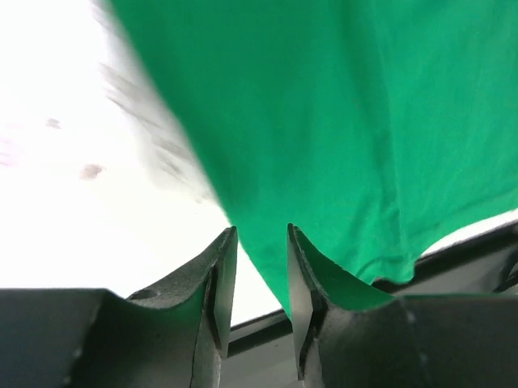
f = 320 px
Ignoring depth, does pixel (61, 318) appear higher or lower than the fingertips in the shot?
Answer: lower
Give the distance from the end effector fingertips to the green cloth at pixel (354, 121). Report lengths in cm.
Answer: 8.2
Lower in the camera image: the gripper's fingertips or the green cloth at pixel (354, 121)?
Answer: the gripper's fingertips
